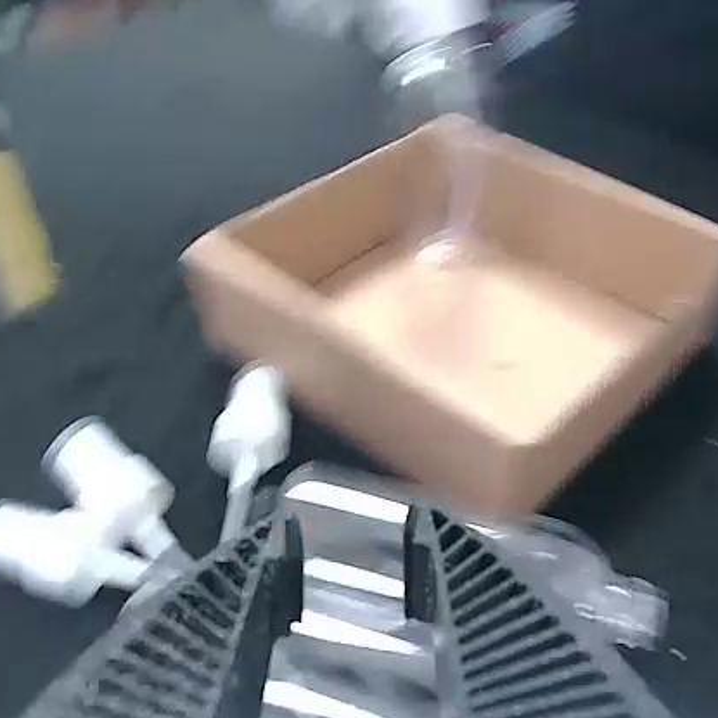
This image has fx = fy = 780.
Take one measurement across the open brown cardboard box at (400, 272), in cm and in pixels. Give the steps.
True size ≈ 17.6 cm
Edges: (263, 206), (653, 394)
Apparent size = √((653 - 263)² + (394 - 206)²) = 433 px
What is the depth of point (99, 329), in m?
0.36
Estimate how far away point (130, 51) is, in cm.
56.6
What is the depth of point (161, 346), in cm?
35.2
